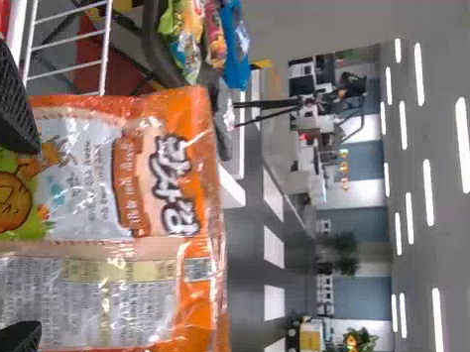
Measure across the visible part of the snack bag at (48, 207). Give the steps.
True size ≈ 12.9 cm
Edges: (48, 96), (48, 350)
Size in the image = 350 - 96 = 254 px
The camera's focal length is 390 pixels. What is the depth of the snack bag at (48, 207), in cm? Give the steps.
Distance from the camera = focal length × true size / size in the image = 390 × 12.9 / 254 = 19.8 cm
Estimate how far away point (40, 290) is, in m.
0.190
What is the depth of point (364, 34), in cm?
193.6
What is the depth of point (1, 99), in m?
0.128
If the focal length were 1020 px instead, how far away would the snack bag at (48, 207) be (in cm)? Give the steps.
Distance from the camera = focal length × true size / size in the image = 1020 × 12.9 / 254 = 51.8 cm
